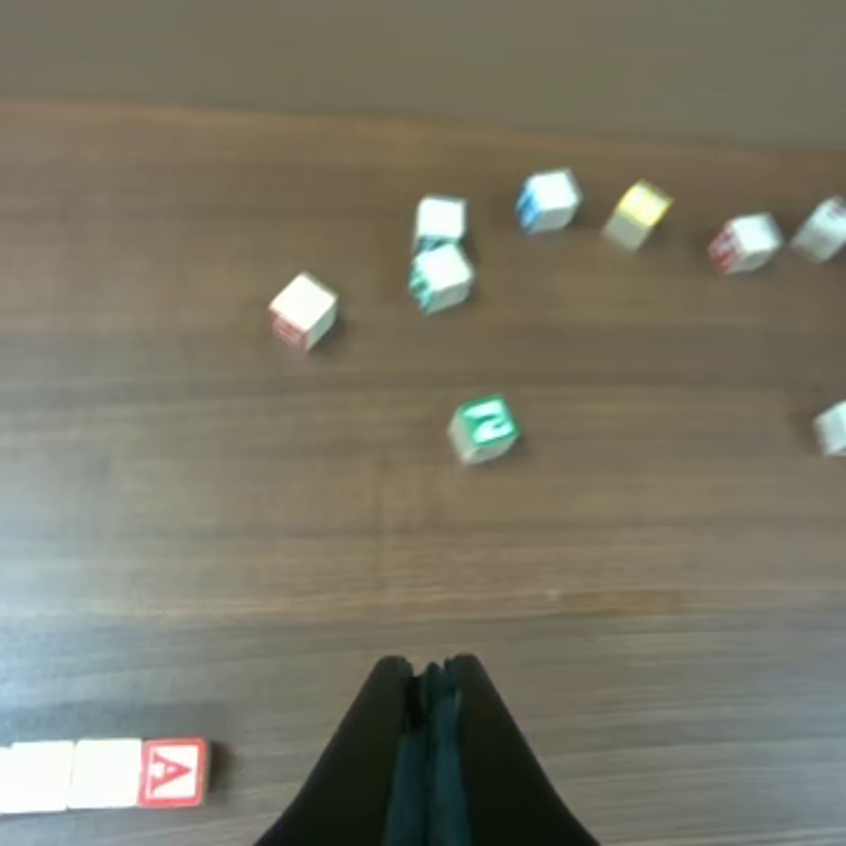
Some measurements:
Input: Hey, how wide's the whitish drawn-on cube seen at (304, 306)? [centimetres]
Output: About 4 centimetres
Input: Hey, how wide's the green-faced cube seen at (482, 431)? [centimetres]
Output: About 4 centimetres
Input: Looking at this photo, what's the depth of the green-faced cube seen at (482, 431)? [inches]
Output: About 18 inches
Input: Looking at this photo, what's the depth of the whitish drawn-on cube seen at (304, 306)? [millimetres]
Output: About 481 millimetres
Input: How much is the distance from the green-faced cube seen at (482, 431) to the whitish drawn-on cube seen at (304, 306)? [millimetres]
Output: About 137 millimetres
